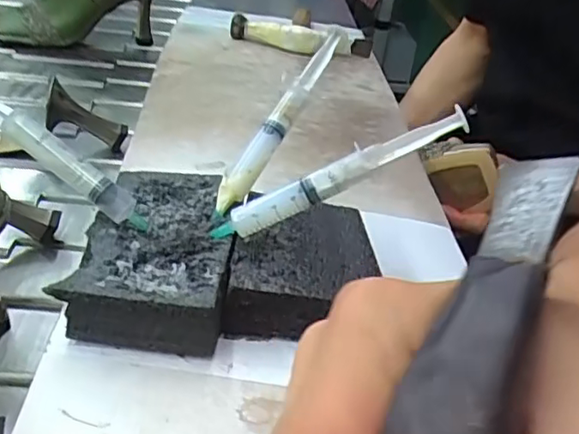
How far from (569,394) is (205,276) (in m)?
0.210

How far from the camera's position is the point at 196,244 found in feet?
1.094

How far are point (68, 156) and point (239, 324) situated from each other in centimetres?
13.3

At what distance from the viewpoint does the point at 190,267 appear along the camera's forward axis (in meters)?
0.323

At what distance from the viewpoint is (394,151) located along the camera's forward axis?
31.8cm

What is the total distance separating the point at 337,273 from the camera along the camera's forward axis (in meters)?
0.332

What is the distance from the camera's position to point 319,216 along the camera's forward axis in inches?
14.70

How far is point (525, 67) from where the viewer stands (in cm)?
92.5

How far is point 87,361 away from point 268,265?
104 millimetres

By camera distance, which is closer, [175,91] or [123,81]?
[175,91]

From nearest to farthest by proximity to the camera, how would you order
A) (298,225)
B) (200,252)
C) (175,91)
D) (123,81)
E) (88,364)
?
(88,364) → (200,252) → (298,225) → (175,91) → (123,81)

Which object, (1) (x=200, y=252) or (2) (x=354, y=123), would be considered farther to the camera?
(2) (x=354, y=123)

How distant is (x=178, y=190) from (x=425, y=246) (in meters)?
0.188

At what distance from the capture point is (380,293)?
14.9 centimetres

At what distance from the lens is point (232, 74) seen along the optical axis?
629mm

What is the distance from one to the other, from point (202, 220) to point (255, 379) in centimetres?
10.0

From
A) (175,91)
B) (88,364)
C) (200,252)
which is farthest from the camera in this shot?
(175,91)

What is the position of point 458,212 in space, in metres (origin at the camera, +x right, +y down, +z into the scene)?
(0.162, -0.005, 0.583)

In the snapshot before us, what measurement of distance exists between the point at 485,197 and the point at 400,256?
16.5cm

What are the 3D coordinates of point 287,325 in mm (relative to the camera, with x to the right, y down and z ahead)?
(-1, 57, 321)

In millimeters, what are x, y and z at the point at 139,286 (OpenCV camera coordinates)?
(-75, 35, 304)

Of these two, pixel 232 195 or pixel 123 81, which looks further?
pixel 123 81

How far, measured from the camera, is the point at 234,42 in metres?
0.726
